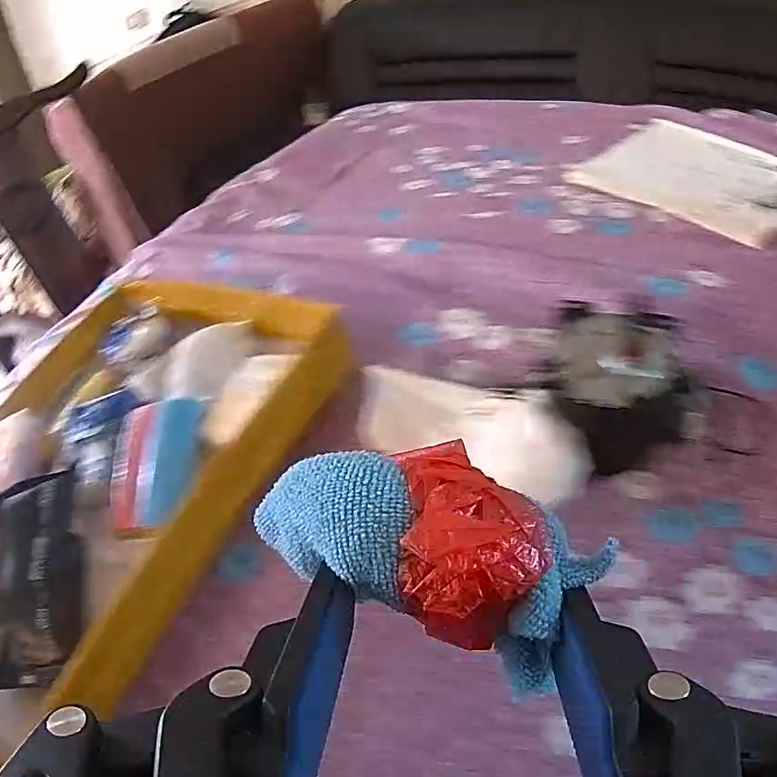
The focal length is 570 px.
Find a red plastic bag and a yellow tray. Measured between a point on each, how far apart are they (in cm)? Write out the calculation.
Red plastic bag: at (475, 547), depth ≈ 10.3 cm
Yellow tray: at (118, 643), depth ≈ 20.7 cm
Offset in the image plane ≈ 16.6 cm
Depth offset = 20.7 - 10.3 = 10.4 cm
Distance = √(offset in the image plane² + depth offset²) = √(16.6² + 10.4²) = 19.6 cm
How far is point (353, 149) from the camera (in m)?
0.604
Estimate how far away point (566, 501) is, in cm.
25.4
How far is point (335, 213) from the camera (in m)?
0.491
